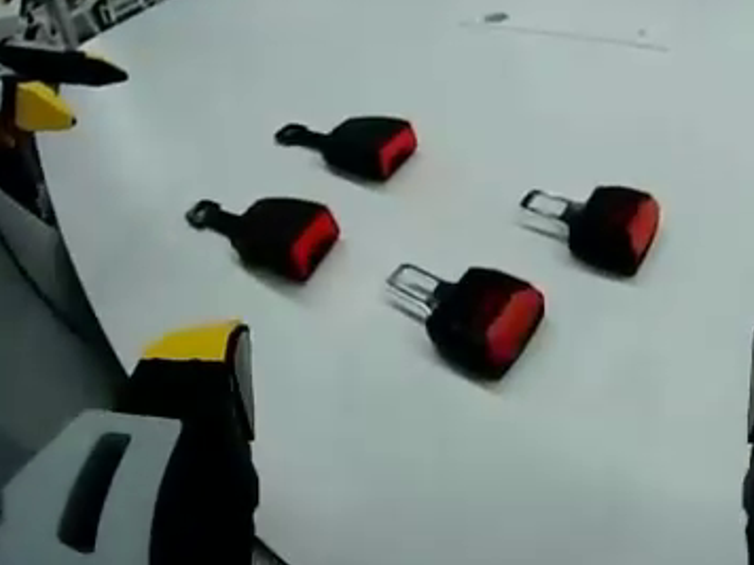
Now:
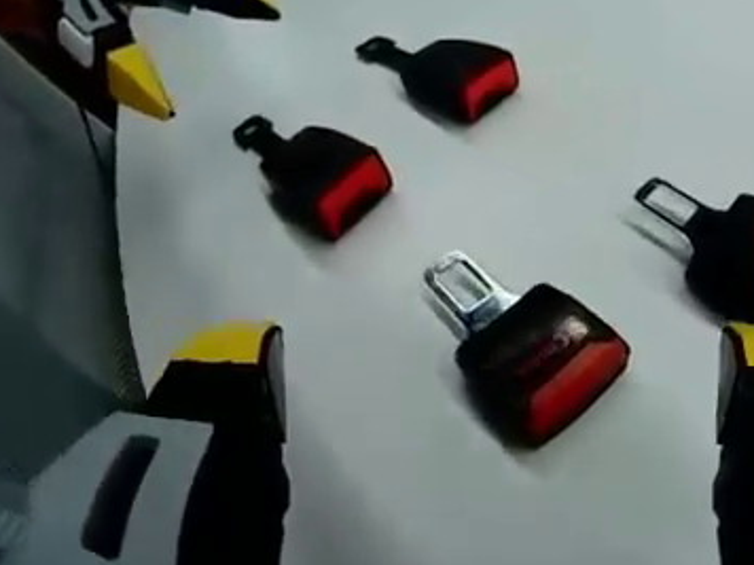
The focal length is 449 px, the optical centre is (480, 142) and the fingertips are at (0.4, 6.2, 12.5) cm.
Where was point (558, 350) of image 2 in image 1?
[494, 300]
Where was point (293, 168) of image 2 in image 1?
[256, 232]
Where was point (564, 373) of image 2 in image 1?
[502, 314]
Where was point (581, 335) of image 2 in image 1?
[510, 291]
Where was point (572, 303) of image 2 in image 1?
[498, 274]
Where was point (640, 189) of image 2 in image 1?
[523, 199]
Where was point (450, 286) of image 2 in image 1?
[407, 283]
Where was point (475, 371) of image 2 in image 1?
[442, 335]
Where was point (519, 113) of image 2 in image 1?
[422, 167]
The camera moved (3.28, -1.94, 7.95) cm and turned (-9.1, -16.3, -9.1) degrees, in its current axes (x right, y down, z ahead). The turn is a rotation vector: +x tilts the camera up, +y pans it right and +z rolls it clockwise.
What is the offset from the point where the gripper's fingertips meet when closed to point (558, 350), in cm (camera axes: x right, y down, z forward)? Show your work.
Match in image 1: (494, 300)
Lens distortion: noticeable, but triangulation still works here
Corrected for the turn = (494, 300) rotated by (9.1, 16.3, 9.1) degrees = (603, 239)
Shift in y = 239 - 350 = -111 px
Pixels from centre = 239 - 142 = 97 px
Depth = (focal length * move down - pixels from centre * move ahead) / shift = (449 * (-1.94) - 97 * 7.95) / (-111) = (-871.06 - 771.15) / (-111) = -1642.21 / (-111) = 14.8 cm
Right of the camera ~ 2.8 cm
Down from the camera ~ 7.5 cm
From the fingertips = (right, down, depth) - fingertips = (2.8, 7.5, 14.8) - (0.4, 6.2, 12.5) = (2.4, 1.3, 2.3) cm
Would closing now pinch that exact spot? no
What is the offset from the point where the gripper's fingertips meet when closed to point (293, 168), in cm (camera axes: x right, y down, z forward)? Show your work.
Match in image 1: (256, 232)
Lens distortion: too large to triangulate
Depth ~ 22.8 cm
Right of the camera ~ -10.2 cm
Down from the camera ~ 1.4 cm
From the fingertips = (right, down, depth) - fingertips = (-10.2, 1.4, 22.8) - (0.4, 6.2, 12.5) = (-10.6, -4.8, 10.3) cm
Would closing now pinch that exact spot? no
